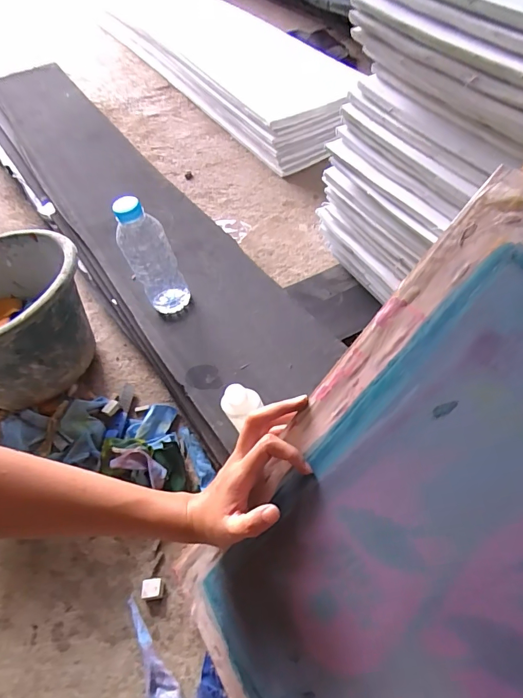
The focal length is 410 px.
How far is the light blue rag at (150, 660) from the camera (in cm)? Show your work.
Endpoints: (132, 596), (152, 697)
Actual size ≈ 10.0 cm
Apparent size = √((152 − 132)² + (697 − 596)²) = 103 px
Depth = focal length × actual size ÷ apparent size = 410 × 10.0 ÷ 103 = 39.8 cm
